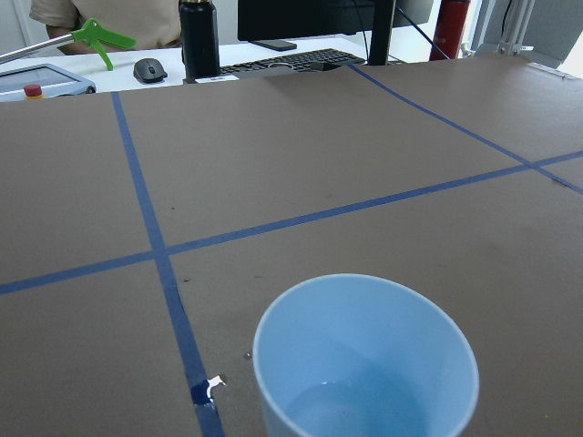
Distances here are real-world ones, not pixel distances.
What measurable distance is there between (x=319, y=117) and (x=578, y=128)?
1.144ft

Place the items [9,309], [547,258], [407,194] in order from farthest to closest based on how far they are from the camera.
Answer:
[407,194]
[547,258]
[9,309]

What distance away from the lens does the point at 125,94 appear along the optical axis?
607 mm

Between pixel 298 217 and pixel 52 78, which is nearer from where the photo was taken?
pixel 298 217

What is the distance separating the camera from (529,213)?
1.256ft

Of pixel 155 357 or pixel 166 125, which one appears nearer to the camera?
pixel 155 357

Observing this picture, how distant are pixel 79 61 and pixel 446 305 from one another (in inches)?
43.06

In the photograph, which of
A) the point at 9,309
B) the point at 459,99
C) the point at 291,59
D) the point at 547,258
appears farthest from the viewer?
the point at 291,59

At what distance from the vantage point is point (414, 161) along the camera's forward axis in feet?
1.517

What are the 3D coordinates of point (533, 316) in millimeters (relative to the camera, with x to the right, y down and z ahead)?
(160, 66, 277)

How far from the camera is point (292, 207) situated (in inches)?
14.82

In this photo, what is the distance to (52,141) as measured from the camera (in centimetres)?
47.1

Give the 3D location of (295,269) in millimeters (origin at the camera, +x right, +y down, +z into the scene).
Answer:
(3, 39, 307)

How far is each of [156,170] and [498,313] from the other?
32.9 cm

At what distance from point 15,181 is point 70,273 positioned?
16.3cm

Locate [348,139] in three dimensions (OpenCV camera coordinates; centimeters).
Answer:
(6.8, -9.3, 50.4)

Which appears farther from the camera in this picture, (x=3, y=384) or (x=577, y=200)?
(x=577, y=200)

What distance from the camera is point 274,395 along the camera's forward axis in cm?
20.0

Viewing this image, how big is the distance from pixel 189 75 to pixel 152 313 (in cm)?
67.1

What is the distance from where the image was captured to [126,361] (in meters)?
0.236

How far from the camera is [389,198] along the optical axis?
1.300ft

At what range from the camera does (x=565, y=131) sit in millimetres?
553
